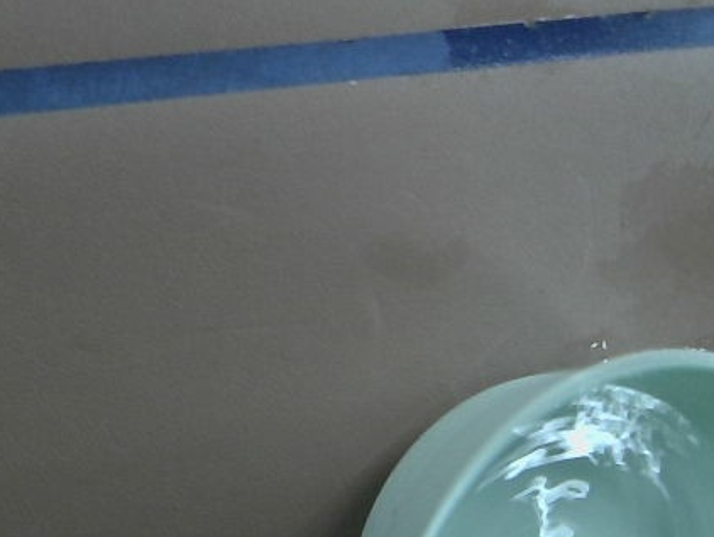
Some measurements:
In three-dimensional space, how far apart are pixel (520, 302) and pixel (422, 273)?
26 mm.
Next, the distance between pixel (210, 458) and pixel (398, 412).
44 mm.
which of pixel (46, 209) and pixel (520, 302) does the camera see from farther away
Pixel (520, 302).
